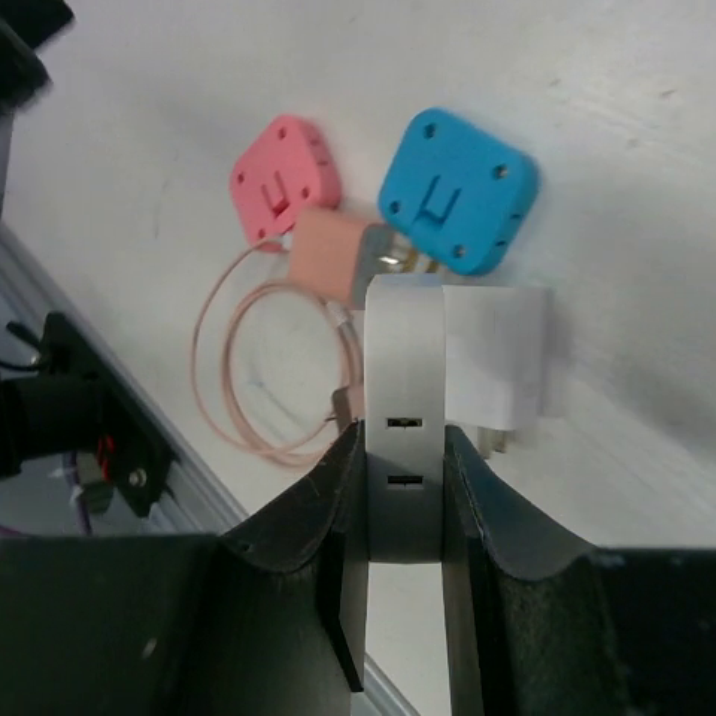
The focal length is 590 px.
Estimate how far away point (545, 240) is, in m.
0.239
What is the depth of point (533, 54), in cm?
23.3
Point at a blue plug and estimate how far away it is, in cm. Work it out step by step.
Location: (457, 193)
Edges: (422, 252), (487, 134)
Size in pixels = √((487 - 422)² + (252 - 134)²) = 135 px
Physical size ≈ 5.5 cm
Depth = focal length · physical size / size in pixels = 590 · 5.5 / 135 = 24.0 cm
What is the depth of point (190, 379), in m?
0.405
